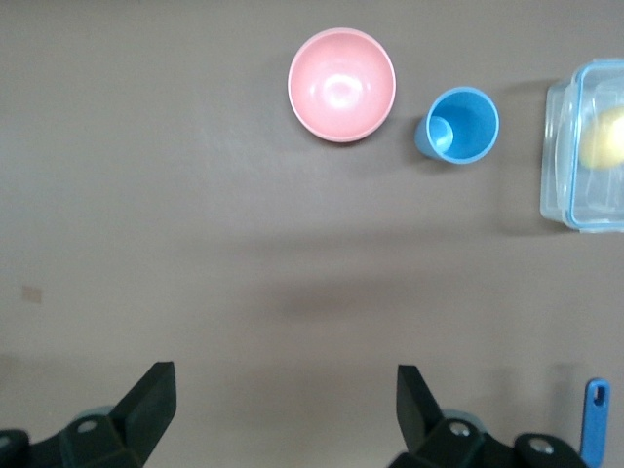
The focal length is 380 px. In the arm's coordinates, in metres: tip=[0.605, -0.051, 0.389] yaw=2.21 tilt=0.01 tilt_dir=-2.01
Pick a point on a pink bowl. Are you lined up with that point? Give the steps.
Pink bowl: at (341, 77)
Spot straight below the gripper: (305, 247)
Offset right in the picture ≈ 0.053 m
Offset up in the picture ≈ 0.235 m
Picture right, in the arm's axes = (cos(yaw), sin(yaw)) = (cos(2.21), sin(2.21)) = (-0.597, 0.803)
Picture up, in the arm's axes = (-sin(yaw), cos(yaw)) = (-0.803, -0.597)
Move = offset right · picture right + offset up · picture up = 0.053 · (-0.597, 0.803) + 0.235 · (-0.803, -0.597) = (-0.220, -0.098) m
New position = tip + move = (0.605, -0.051) + (-0.220, -0.098) = (0.385, -0.149) m
Length of the move = √((-0.220)² + (-0.098)²) = 0.241 m
Lined up (within 0.02 m)? 0.241 ≥ 0.02, so no
